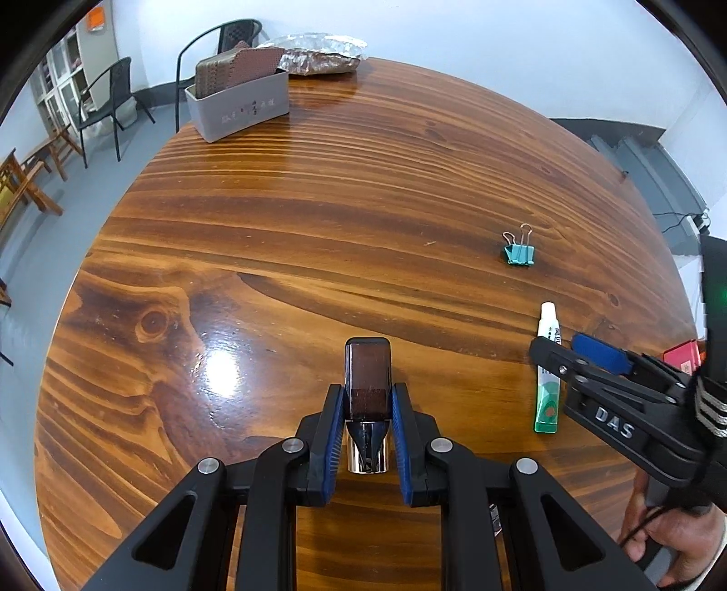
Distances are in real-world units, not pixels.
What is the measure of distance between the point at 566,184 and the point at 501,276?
0.848 ft

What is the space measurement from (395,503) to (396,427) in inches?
3.07

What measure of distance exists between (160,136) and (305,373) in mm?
2213

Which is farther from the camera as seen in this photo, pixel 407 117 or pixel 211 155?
pixel 407 117

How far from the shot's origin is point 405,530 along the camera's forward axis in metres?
0.125

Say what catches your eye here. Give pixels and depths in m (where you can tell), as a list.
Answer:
- silver cap (369,448): 0.108 m
- foil packet (318,46)

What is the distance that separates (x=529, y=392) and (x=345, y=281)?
0.147 metres

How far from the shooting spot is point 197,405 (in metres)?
0.135

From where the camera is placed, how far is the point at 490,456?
0.484 feet

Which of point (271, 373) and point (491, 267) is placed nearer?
point (271, 373)

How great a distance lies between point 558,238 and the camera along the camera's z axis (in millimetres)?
236

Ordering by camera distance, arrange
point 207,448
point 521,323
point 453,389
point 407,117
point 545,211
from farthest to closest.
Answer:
point 407,117
point 545,211
point 521,323
point 453,389
point 207,448

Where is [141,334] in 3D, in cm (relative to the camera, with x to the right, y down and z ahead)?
(-15.4, 1.0, 14.4)

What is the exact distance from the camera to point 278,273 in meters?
0.174

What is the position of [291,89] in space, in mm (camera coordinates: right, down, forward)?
(-109, -328, 287)

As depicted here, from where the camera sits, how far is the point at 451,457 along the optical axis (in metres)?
0.069

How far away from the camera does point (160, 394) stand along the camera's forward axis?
0.133 metres

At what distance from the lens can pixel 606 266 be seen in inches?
9.46
